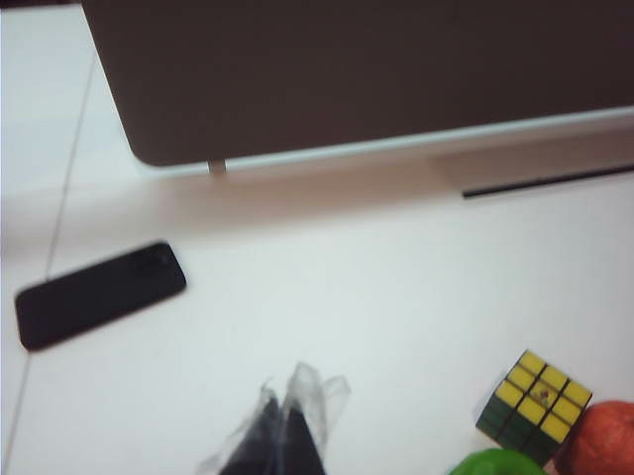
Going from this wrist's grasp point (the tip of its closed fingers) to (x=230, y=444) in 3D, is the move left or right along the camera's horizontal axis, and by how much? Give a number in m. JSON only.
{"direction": "left", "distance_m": 0.073}

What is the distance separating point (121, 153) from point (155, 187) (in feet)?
0.36

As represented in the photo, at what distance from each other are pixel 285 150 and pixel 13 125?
1.634ft

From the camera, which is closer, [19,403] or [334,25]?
[19,403]

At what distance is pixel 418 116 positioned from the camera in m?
0.64

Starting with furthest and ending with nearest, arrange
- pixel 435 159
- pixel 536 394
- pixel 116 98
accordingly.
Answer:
pixel 435 159 > pixel 116 98 > pixel 536 394

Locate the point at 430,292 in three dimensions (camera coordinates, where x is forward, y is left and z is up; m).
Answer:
(0.512, -0.120, -0.061)

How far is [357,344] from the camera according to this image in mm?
462

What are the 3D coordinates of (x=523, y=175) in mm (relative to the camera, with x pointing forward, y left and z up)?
(673, -295, 94)

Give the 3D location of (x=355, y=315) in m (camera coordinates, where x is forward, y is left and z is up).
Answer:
(0.489, -0.032, -0.084)

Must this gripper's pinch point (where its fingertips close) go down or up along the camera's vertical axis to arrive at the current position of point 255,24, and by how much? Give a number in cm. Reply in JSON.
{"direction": "up", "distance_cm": 27.5}

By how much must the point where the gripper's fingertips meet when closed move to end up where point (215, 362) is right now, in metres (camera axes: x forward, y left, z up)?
(0.354, 0.100, -0.086)

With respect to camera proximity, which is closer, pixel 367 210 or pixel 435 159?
pixel 367 210

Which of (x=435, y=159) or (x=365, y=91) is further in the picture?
(x=435, y=159)

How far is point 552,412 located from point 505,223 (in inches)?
11.71

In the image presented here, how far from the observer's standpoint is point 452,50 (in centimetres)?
58.4

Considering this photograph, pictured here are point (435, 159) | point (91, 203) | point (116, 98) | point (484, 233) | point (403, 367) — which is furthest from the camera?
point (435, 159)

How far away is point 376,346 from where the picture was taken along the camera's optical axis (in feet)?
1.51

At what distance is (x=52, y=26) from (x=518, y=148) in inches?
43.67

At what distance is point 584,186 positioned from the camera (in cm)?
65.3

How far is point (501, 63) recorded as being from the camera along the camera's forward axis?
2.020ft

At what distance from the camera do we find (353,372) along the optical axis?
441 mm

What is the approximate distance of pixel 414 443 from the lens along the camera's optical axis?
0.39m

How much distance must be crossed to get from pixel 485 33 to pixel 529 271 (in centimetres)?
30.7

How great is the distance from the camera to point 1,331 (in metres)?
0.47

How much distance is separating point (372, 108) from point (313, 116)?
83 mm

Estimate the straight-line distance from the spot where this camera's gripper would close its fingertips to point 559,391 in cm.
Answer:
34.3
